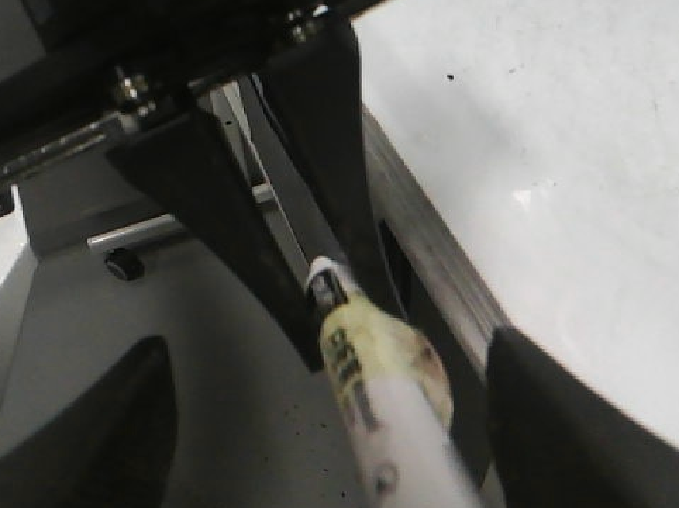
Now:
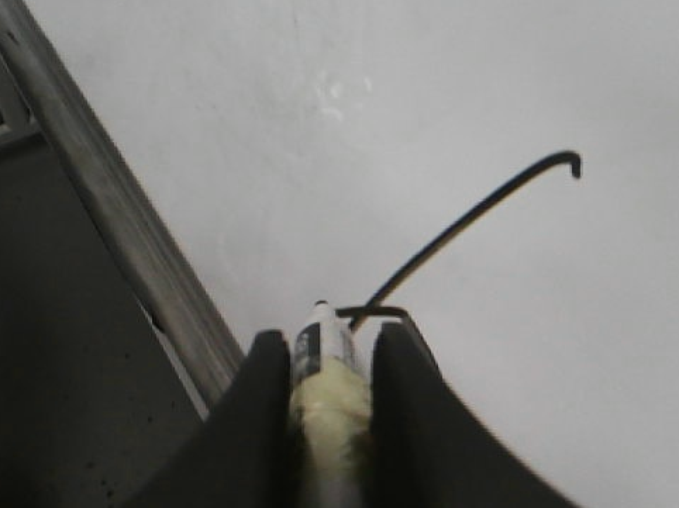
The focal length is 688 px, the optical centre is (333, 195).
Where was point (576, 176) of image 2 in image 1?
out of view
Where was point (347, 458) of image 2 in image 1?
moved
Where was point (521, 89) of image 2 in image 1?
out of view
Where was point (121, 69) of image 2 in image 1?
[453, 147]
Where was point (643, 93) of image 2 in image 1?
out of view
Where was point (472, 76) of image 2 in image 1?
out of view
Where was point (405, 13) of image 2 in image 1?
out of view
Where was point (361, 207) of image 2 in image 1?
out of view
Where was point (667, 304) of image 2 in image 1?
out of view
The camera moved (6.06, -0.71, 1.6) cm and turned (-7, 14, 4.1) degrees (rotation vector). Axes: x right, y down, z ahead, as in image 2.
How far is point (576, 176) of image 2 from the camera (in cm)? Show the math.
Same point in image 1: out of view, so can't triangulate
Depth by eye ~ 19.1 cm
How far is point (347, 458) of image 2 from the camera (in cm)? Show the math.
Same point in image 1: it moved, so can't triangulate
Depth by eye ~ 8.6 cm
